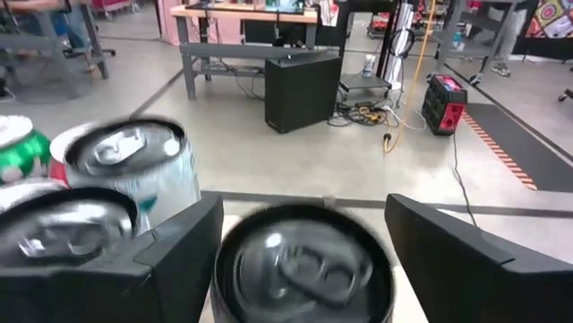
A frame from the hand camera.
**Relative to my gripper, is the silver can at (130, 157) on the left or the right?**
Left

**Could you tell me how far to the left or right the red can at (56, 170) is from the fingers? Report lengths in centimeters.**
Left 15.9 cm

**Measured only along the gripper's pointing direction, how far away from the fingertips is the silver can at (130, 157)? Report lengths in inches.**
1.3 in

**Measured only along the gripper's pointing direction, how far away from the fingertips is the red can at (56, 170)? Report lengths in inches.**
3.0 in

